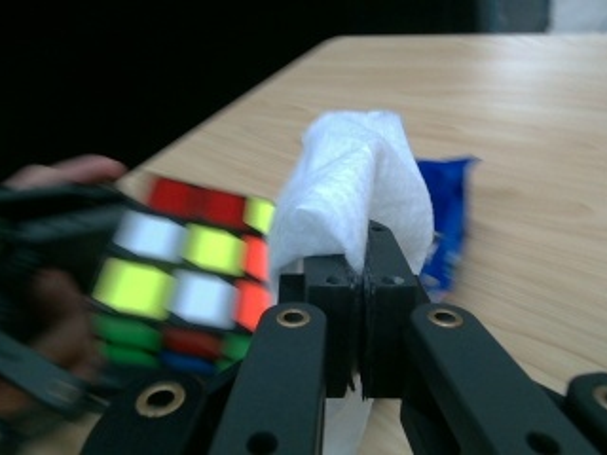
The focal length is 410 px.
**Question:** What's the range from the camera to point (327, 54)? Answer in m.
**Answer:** 0.560 metres.

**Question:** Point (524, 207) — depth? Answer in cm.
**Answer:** 24.9 centimetres.

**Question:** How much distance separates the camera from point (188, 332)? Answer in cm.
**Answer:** 14.1 centimetres.

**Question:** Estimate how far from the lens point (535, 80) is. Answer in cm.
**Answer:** 34.9 centimetres.

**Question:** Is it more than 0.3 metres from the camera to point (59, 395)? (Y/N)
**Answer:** N.

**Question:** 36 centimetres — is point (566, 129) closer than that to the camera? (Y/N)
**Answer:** Y.

